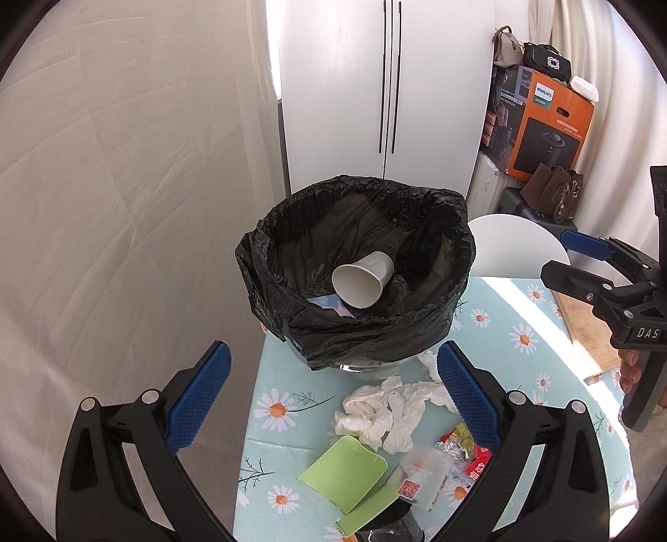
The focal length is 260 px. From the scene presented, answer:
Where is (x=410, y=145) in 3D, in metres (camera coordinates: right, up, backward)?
(0.380, 0.617, -1.110)

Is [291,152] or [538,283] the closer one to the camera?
[538,283]

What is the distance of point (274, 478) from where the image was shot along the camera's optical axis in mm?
239

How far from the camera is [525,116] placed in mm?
670

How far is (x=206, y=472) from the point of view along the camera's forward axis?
44.4cm

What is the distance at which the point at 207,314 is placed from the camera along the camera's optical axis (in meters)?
0.562

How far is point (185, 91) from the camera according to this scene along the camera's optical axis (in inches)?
14.32

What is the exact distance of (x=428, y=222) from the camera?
1.042ft

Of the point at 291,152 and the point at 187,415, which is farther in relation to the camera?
the point at 291,152

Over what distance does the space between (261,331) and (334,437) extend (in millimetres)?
698

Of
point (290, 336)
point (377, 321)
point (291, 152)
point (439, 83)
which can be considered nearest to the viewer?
point (377, 321)

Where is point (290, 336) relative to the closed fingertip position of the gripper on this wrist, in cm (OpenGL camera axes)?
(-4.1, -2.8, -11.2)

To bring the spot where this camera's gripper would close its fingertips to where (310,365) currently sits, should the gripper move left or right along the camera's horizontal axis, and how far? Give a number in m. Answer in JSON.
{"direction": "left", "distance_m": 0.023}

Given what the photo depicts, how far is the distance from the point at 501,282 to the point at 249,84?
0.901 m

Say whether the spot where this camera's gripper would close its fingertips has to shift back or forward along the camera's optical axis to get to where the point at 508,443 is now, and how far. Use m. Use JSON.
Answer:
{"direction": "back", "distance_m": 0.085}

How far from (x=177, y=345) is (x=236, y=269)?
0.331 m

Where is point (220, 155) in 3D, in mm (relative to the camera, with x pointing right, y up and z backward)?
(-290, 298, -569)

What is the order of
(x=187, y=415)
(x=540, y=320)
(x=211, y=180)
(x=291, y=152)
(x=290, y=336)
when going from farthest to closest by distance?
(x=291, y=152) > (x=211, y=180) > (x=540, y=320) > (x=290, y=336) > (x=187, y=415)

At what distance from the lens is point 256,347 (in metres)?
0.868

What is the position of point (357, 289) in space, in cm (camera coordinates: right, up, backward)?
(3.5, -2.6, -37.0)

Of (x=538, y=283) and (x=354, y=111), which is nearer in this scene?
(x=538, y=283)

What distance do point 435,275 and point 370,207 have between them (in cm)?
13.6

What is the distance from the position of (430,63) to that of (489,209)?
0.768 metres

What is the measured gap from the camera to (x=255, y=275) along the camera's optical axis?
0.883 ft

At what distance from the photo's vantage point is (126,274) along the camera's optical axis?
0.987 ft

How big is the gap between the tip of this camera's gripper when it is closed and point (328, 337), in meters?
0.080
